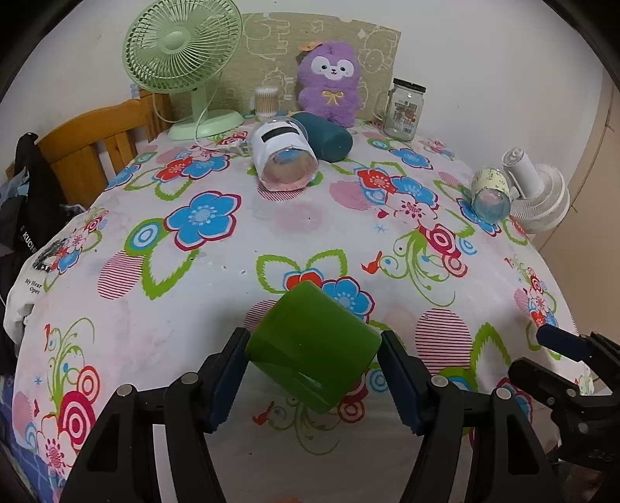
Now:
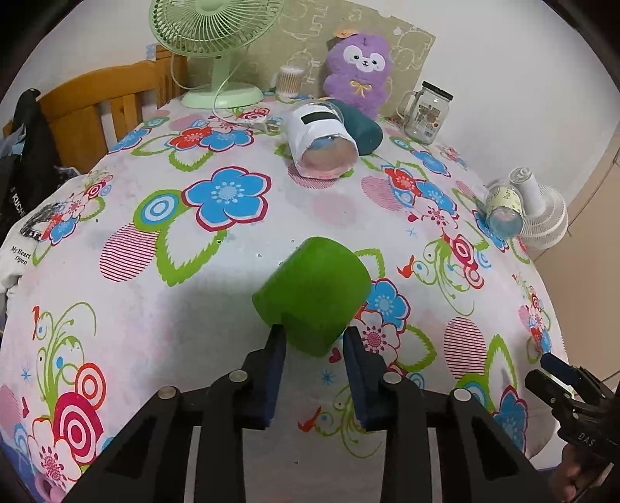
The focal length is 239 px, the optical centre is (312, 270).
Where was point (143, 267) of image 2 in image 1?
[131, 286]
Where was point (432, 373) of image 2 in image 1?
hidden
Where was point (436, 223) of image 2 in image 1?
[411, 216]
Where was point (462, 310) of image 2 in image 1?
[439, 301]
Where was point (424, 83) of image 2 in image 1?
[395, 80]
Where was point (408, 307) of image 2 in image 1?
[372, 302]
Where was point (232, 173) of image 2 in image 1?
[207, 197]
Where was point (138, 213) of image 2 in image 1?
[128, 241]
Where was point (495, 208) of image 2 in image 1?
[478, 192]
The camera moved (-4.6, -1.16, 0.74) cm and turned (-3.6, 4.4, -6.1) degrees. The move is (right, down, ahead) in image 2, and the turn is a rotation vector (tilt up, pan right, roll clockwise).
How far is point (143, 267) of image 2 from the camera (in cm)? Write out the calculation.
Same point in image 1: (131, 286)
Lens distortion: too large to triangulate
Depth ≈ 14.6 cm
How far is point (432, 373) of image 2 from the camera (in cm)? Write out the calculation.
Same point in image 1: hidden, so can't triangulate
Depth ≈ 14.7 cm
